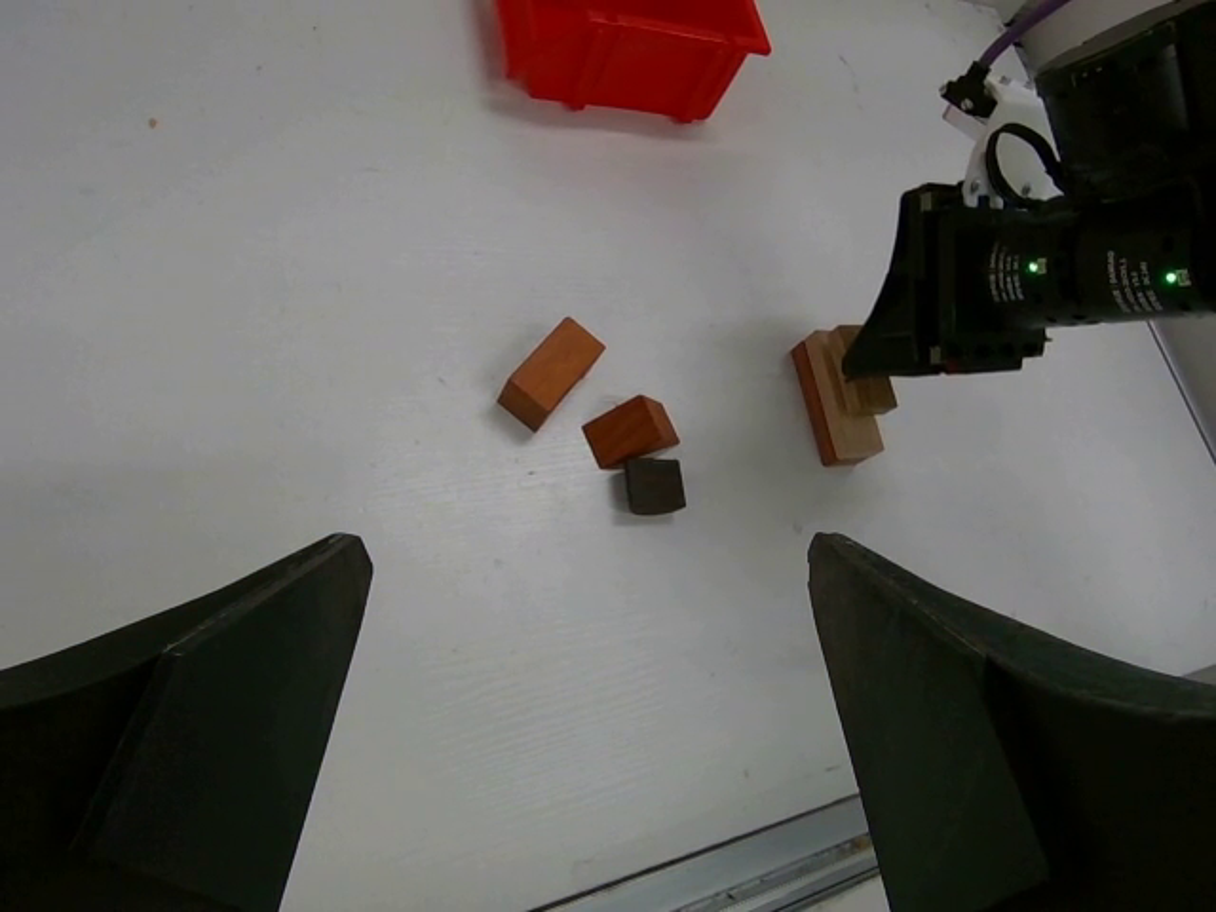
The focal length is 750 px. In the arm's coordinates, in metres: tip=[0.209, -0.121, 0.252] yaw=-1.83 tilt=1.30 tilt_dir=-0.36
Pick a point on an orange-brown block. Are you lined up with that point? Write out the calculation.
Orange-brown block: pixel (563, 360)
Spot straight below the gripper: (432, 682)
Gap right in the image ≈ 0.055 m
Gap up in the image ≈ 0.175 m
Image right, in the arm's axes = (cos(yaw), sin(yaw)) = (cos(-1.83), sin(-1.83)) = (-0.256, -0.967)
Image up, in the arm's axes = (-sin(yaw), cos(yaw)) = (0.967, -0.256)
Move = gap right × image right + gap up × image up = 0.055 × (-0.256, -0.967) + 0.175 × (0.967, -0.256) = (0.155, -0.098) m
New position = tip + move = (0.209, -0.121) + (0.155, -0.098) = (0.364, -0.219) m
Distance to move = √(0.155² + (-0.098)²) = 0.183 m
Lined up (within 0.02 m)? 0.183 ≥ 0.02, so no
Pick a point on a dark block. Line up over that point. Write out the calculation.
Dark block: pixel (652, 479)
Spot straight below the gripper: (432, 682)
Gap right in the image ≈ 0.114 m
Gap up in the image ≈ 0.115 m
Image right, in the arm's axes = (cos(yaw), sin(yaw)) = (cos(-1.83), sin(-1.83)) = (-0.256, -0.967)
Image up, in the arm's axes = (-sin(yaw), cos(yaw)) = (0.967, -0.256)
Move = gap right × image right + gap up × image up = 0.114 × (-0.256, -0.967) + 0.115 × (0.967, -0.256) = (0.082, -0.140) m
New position = tip + move = (0.209, -0.121) + (0.082, -0.140) = (0.291, -0.261) m
Distance to move = √(0.082² + (-0.140)²) = 0.162 m
Lined up before moving (within 0.02 m)? 0.162 ≥ 0.02, so no
